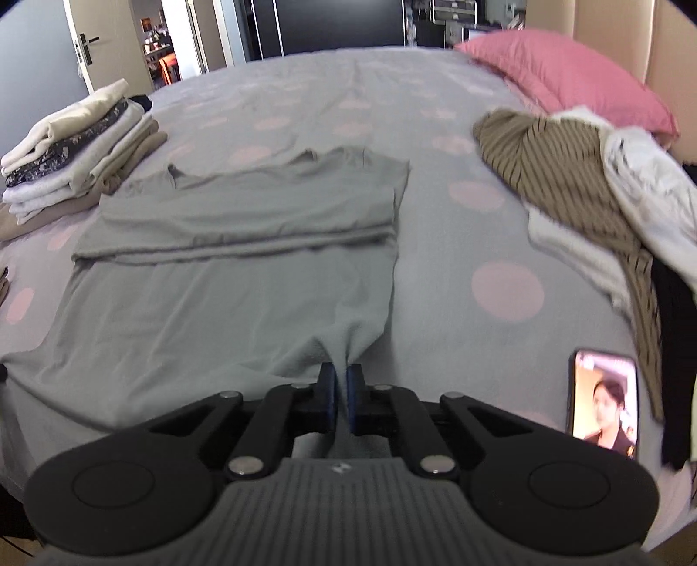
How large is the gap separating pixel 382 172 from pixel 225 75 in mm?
1163

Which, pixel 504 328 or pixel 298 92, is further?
pixel 298 92

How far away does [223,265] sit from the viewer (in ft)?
1.021

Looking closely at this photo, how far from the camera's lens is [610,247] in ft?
0.824

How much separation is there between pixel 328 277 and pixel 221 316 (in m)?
0.101

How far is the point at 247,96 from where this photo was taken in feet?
2.462

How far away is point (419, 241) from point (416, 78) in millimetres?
711

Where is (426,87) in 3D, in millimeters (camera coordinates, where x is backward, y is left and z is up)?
(-689, -211, 521)

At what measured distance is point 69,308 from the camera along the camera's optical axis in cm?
29.2

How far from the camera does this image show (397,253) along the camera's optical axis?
0.304m

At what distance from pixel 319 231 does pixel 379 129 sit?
30.4 centimetres

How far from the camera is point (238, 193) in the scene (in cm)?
39.2

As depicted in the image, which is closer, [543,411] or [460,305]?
[543,411]

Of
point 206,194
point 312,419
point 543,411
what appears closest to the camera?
point 312,419

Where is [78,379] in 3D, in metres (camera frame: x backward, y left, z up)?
(-0.234, 0.258, -0.084)

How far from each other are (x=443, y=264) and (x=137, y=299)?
30.7cm

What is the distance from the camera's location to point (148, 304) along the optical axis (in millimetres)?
286

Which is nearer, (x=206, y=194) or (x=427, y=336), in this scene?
(x=427, y=336)

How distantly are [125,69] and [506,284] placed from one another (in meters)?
2.739

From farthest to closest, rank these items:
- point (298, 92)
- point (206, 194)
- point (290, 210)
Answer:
1. point (298, 92)
2. point (206, 194)
3. point (290, 210)

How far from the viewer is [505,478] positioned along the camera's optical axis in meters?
0.049

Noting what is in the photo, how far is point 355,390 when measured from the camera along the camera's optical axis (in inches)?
3.99

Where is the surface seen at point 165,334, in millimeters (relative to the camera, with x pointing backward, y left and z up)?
(-260, 158, -36)
